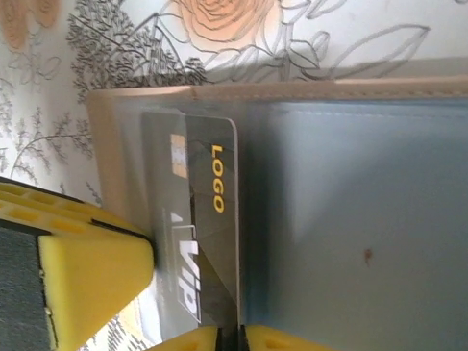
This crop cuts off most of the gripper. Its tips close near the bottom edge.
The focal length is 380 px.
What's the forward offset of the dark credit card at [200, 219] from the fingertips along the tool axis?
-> 0.015 m
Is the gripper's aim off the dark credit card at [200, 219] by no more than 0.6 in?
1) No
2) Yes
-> 1
